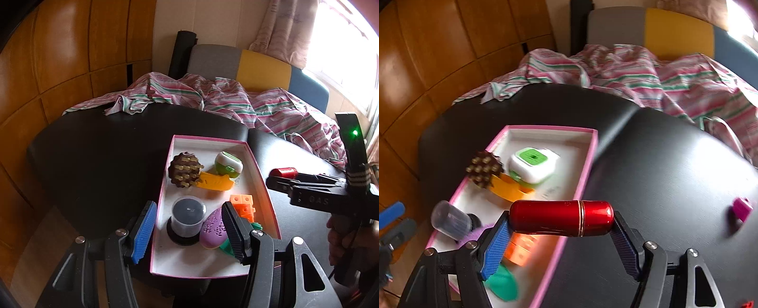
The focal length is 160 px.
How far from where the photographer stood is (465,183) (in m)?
0.226

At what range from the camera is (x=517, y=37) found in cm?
93.2

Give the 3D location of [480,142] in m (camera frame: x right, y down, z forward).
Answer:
(-0.219, -0.033, 0.358)

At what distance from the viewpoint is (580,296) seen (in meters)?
0.125

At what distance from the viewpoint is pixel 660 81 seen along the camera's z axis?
0.478 metres

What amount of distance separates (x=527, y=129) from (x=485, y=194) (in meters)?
0.147

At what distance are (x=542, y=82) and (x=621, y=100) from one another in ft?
1.042

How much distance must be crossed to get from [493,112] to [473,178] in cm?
31.7

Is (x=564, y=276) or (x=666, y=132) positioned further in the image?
(x=666, y=132)

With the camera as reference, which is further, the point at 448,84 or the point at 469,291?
the point at 448,84

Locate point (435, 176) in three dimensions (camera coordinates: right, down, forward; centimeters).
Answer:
(-34.9, 5.0, 30.4)

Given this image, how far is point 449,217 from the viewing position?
14.0 centimetres

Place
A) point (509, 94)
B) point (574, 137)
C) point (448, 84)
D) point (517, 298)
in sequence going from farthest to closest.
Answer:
point (448, 84) → point (509, 94) → point (574, 137) → point (517, 298)

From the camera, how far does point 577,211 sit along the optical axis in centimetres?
9.6

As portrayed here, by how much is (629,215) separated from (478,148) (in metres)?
0.353

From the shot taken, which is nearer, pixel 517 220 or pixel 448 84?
pixel 517 220

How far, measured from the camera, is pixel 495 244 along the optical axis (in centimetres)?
7.3

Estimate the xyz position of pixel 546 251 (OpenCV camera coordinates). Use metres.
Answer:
(-0.026, 0.115, 0.162)

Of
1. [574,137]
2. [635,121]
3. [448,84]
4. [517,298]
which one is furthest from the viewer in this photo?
[448,84]

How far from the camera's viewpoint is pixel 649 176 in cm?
22.7

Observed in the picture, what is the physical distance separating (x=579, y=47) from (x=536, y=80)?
24.79 inches

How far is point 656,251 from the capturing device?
62mm

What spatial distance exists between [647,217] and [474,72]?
113.9 cm
